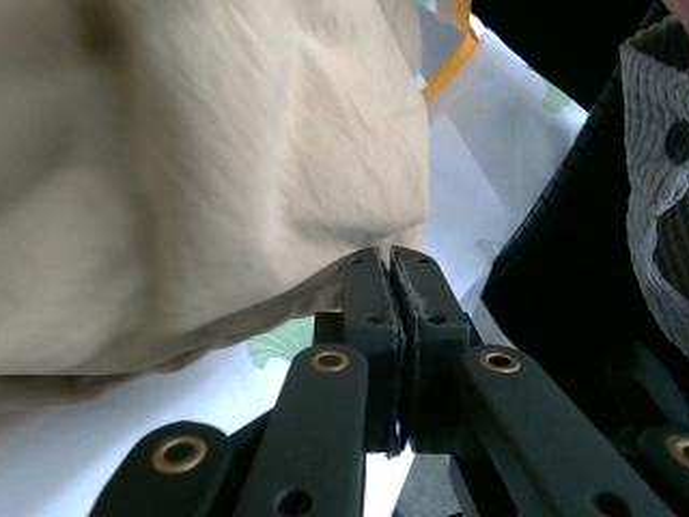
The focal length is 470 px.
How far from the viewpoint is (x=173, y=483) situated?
0.049m

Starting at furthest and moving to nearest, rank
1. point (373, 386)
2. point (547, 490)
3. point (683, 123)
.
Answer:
point (683, 123) → point (373, 386) → point (547, 490)

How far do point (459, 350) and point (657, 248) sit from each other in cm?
16.2

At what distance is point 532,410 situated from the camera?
0.060 meters

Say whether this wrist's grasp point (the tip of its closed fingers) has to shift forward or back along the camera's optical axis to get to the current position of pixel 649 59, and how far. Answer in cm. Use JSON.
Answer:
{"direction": "forward", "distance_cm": 6.5}

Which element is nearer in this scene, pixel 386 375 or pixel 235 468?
pixel 235 468

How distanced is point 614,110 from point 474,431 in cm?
22.8

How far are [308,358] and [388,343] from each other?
15 mm

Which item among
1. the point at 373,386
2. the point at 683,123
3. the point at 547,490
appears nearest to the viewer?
the point at 547,490

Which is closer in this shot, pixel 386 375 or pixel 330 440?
pixel 330 440

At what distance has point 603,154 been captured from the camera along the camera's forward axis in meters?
0.249

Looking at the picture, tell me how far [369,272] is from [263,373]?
6.6 cm

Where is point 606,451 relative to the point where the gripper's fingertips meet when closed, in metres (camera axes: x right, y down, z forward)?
(0.020, 0.014, -0.061)

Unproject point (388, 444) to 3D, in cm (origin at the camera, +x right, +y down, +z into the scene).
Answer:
(0.8, 3.2, 8.1)

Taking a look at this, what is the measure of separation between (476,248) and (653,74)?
122mm

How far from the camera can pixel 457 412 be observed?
0.254 ft

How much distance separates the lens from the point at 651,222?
7.42 inches

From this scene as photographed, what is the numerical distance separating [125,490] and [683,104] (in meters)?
0.203

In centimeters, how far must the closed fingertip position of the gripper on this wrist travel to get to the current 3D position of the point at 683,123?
13.9

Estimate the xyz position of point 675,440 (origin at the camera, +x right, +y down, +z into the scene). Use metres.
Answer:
(0.040, 0.022, 0.055)

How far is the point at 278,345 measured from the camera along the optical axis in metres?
0.151

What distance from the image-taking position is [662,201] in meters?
0.180

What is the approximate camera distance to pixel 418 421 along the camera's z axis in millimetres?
80

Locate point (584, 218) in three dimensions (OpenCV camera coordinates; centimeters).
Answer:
(13.8, -2.3, 26.8)

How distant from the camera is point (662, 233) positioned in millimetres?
190

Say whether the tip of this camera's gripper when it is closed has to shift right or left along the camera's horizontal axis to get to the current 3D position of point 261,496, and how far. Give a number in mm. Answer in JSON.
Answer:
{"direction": "left", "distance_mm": 18}

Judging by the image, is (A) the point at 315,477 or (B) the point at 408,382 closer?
(A) the point at 315,477
